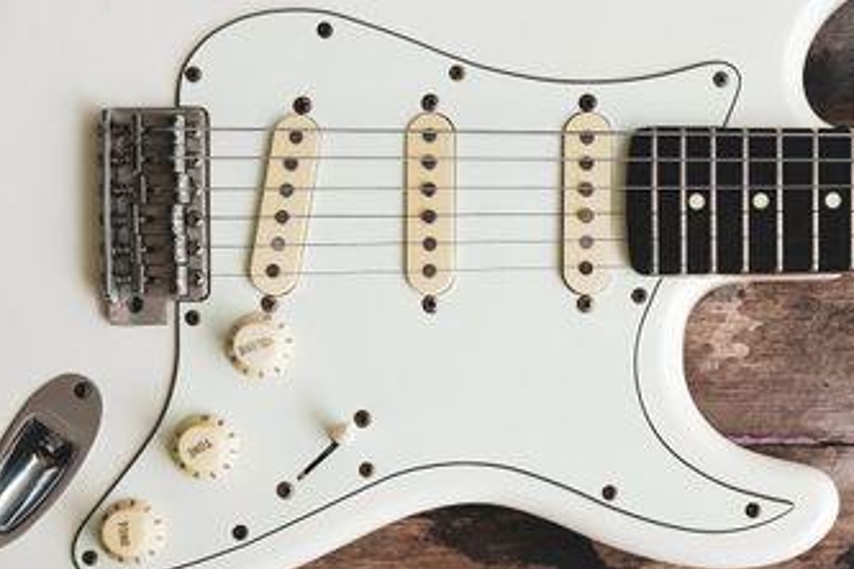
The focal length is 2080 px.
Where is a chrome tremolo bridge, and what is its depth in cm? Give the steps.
Position in the image: (155, 211)
Opposite edges: (150, 321), (157, 111)
Span in pixels = √((157 - 150)² + (321 - 111)²) = 210 px
Physical span ≈ 8.1 cm
Distance = focal length × physical span / span in pixels = 2080 × 8.1 / 210 = 80.2 cm
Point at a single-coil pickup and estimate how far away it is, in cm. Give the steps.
Position in the image: (432, 203)
Opposite edges: (429, 296), (432, 114)
Span in pixels = √((432 - 429)² + (296 - 114)²) = 182 px
Physical span ≈ 7.0 cm
Distance = focal length × physical span / span in pixels = 2080 × 7.0 / 182 = 80.0 cm
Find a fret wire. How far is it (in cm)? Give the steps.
Position in the image: (683, 201)
Opposite edges: (683, 129), (686, 272)
Span in pixels = √((686 - 683)² + (272 - 129)²) = 143 px
Physical span ≈ 5.5 cm
Distance = focal length × physical span / span in pixels = 2080 × 5.5 / 143 = 80.0 cm
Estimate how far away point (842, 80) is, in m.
0.866
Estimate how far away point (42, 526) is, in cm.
80.3
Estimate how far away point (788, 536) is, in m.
0.808
